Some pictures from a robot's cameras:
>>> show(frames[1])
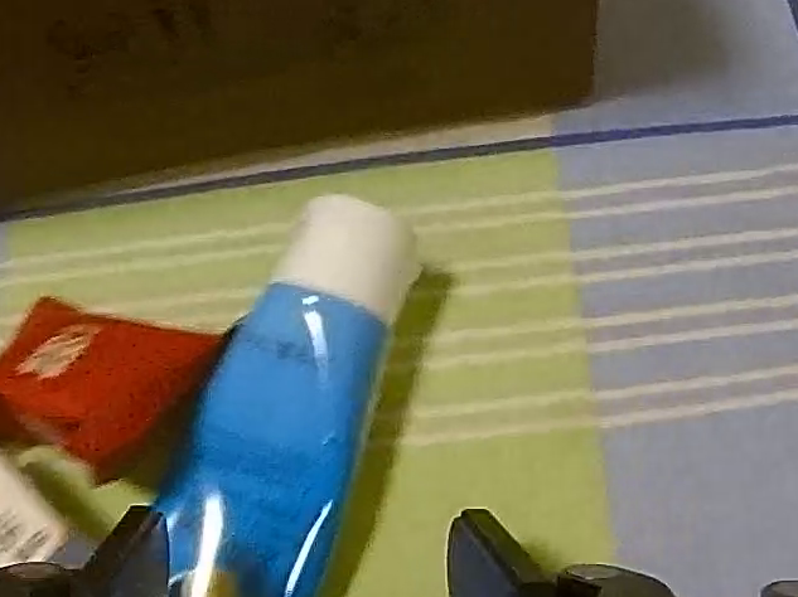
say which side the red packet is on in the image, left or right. Left
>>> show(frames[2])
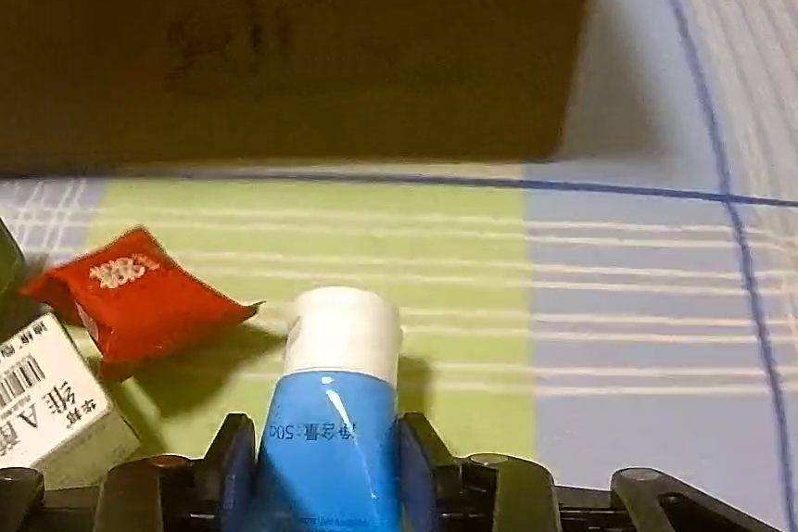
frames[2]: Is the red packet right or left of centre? Left
